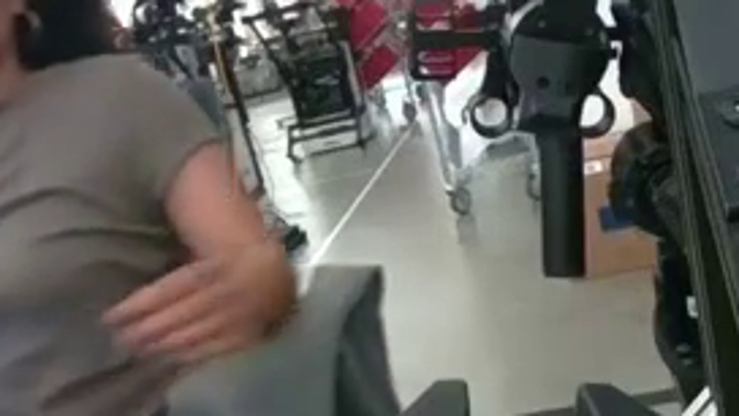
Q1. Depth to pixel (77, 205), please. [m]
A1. approx. 0.765 metres

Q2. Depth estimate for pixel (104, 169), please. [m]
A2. approx. 0.773 metres

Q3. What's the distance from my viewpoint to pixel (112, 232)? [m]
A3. approx. 0.773 metres

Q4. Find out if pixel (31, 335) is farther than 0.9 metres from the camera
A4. no

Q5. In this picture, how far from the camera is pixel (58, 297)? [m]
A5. approx. 0.756 metres

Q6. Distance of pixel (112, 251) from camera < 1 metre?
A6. yes

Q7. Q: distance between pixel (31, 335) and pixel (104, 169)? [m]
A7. approx. 0.152 metres

